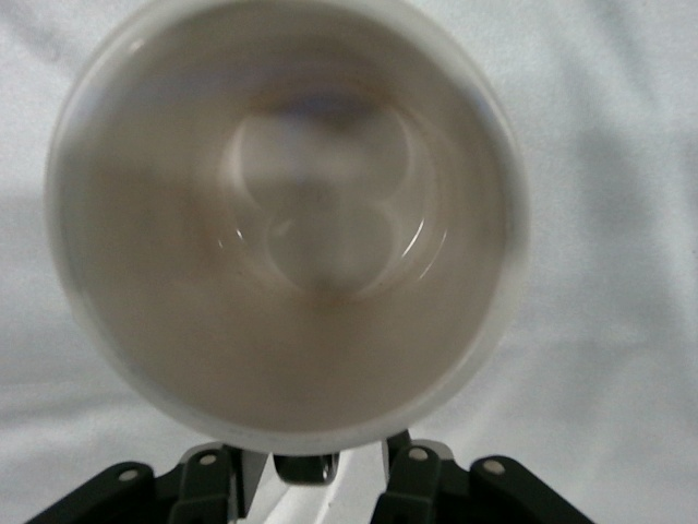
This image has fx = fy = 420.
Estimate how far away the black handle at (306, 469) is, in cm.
13.3
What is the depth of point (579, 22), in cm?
14.8
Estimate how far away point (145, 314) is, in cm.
10.8
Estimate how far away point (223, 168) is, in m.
0.152
